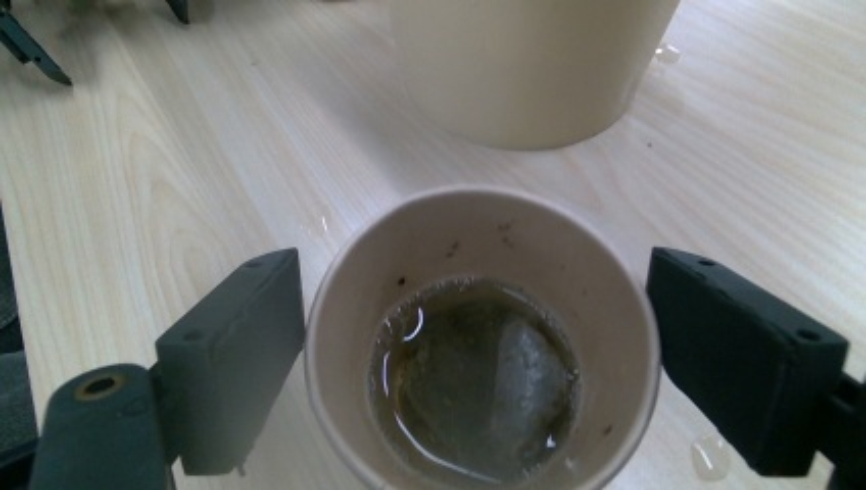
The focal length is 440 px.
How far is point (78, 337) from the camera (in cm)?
18.6
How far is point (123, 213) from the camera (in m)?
0.219
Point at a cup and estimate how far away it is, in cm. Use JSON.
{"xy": [523, 68], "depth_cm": 18.3}
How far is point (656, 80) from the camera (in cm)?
24.8
